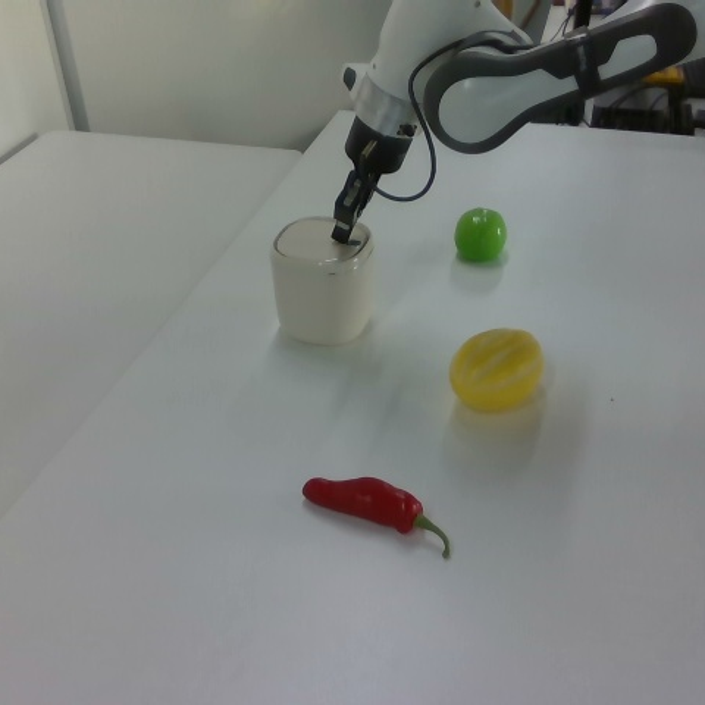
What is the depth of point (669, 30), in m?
0.821
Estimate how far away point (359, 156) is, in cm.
107.0
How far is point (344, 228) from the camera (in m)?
1.161
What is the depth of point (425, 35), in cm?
95.1
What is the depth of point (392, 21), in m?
0.967
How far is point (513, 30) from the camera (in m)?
0.962
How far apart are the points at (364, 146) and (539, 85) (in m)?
0.244
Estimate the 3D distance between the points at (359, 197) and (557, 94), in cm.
30.2
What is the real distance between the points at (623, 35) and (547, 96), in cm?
8.5
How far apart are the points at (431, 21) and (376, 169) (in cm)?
19.0
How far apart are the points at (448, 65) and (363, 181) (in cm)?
20.8
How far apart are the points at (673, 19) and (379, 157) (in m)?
0.352
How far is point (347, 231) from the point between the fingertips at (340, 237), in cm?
2.1
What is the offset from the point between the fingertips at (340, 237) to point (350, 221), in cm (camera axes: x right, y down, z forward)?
0.9, -1.2, -6.5
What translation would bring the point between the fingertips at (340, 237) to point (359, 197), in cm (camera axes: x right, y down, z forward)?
1.9, -3.9, -7.8
